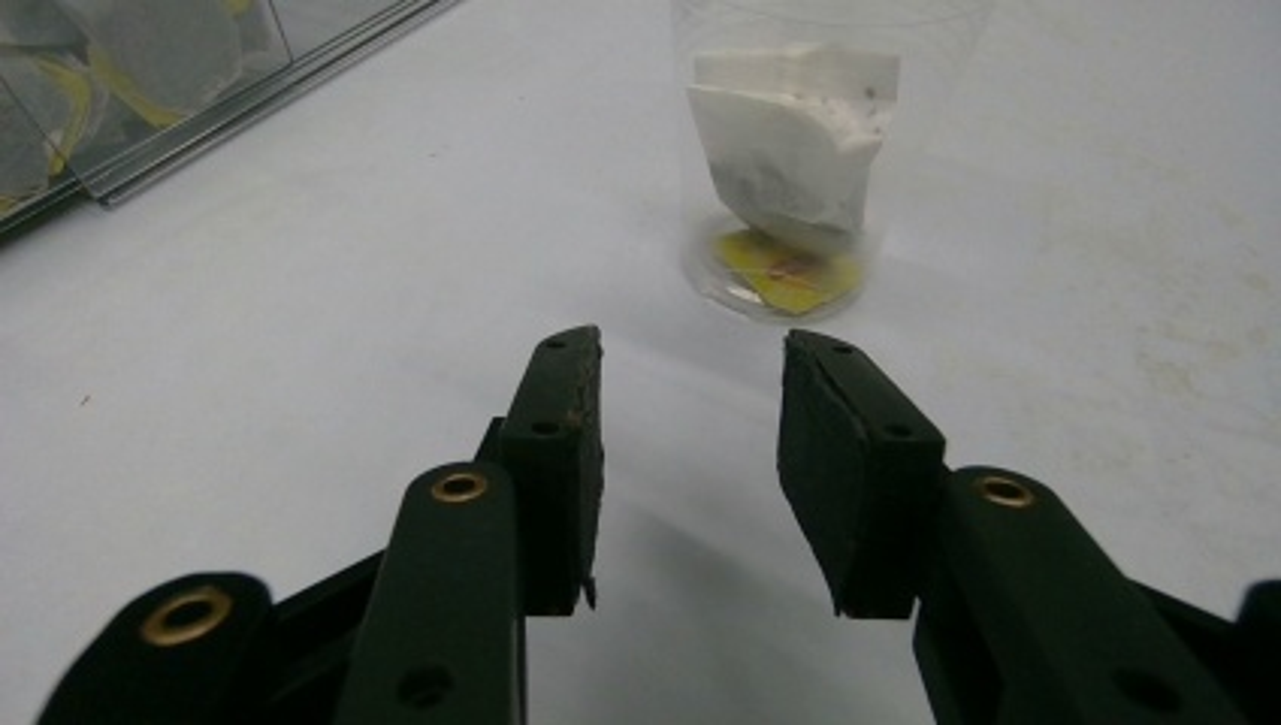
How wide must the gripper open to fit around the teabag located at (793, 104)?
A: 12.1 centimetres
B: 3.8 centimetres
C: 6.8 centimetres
B

